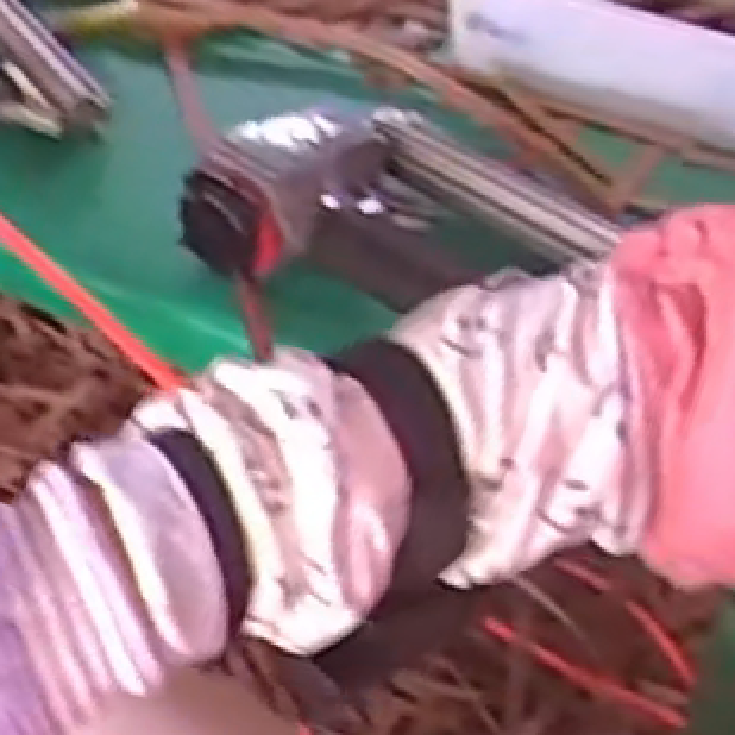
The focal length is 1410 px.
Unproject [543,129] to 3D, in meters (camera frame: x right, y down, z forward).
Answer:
(0.104, -0.141, 0.834)

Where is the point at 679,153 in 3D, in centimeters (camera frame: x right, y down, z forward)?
(17.9, -12.3, 81.5)

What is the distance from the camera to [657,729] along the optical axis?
1076 millimetres

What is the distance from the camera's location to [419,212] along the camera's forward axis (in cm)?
72.7

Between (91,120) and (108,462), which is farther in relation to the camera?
(91,120)

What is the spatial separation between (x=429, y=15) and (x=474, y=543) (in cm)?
59.3

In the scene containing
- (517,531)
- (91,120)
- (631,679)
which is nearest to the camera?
(517,531)

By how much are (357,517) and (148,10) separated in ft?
2.03

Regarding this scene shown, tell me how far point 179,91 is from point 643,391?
0.52 m

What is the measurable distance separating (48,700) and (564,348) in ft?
0.54

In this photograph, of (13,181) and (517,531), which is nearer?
(517,531)

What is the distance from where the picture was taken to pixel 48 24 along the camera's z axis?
0.87 m

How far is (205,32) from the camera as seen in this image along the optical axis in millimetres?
897

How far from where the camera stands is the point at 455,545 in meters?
0.39

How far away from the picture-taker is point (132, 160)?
0.77 meters

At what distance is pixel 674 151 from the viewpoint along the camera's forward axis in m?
0.82

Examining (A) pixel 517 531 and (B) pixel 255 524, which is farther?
(A) pixel 517 531

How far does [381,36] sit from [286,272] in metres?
0.26

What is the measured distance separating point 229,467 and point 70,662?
0.203ft

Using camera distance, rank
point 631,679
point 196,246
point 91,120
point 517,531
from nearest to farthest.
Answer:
point 517,531 → point 196,246 → point 91,120 → point 631,679

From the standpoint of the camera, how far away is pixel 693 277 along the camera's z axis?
0.40 m

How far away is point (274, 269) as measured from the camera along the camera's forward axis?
690 mm

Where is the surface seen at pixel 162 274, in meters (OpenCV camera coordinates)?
(-0.107, -0.049, 0.735)
